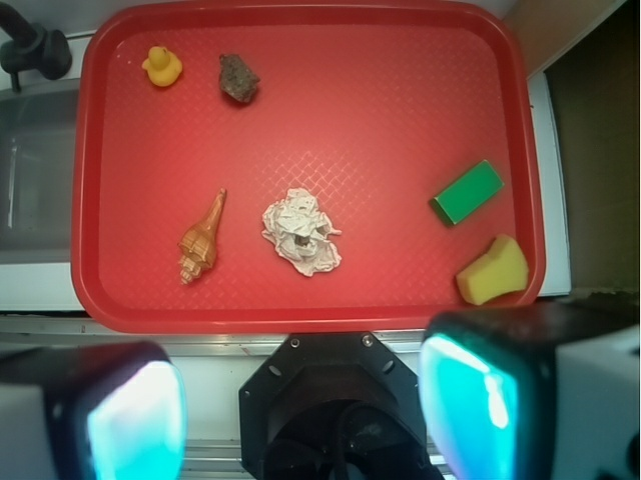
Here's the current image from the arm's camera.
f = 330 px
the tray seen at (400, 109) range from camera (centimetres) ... 29.6
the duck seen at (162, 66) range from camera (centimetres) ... 28.5
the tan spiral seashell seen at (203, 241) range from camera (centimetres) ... 27.3
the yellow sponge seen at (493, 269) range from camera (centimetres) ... 27.0
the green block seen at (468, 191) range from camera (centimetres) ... 28.2
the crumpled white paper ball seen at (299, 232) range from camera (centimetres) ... 27.8
